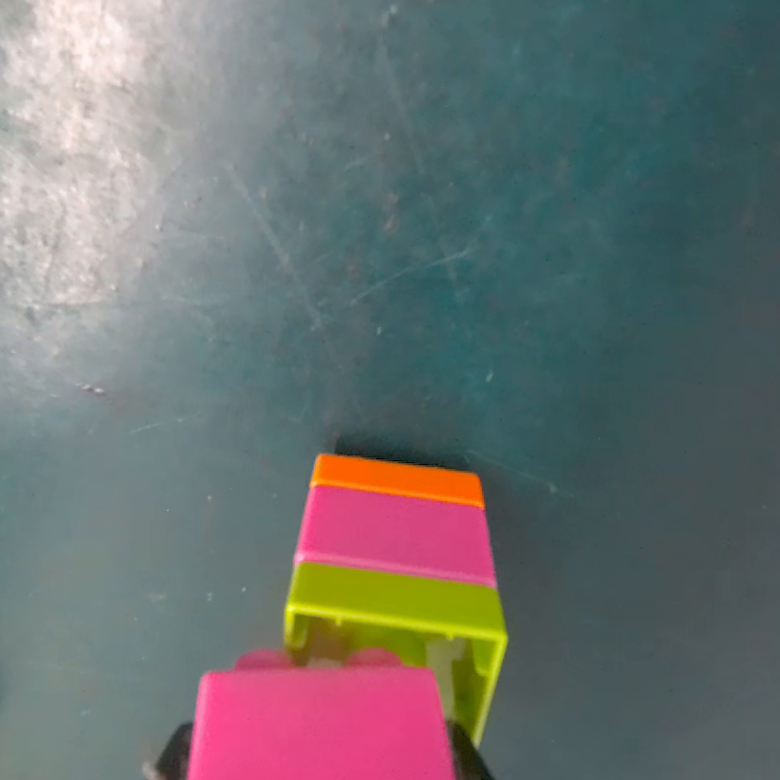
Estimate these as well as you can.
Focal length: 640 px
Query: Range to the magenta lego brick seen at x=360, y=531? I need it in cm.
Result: 11.3 centimetres
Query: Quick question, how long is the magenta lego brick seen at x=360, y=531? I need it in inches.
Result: 1.3 inches
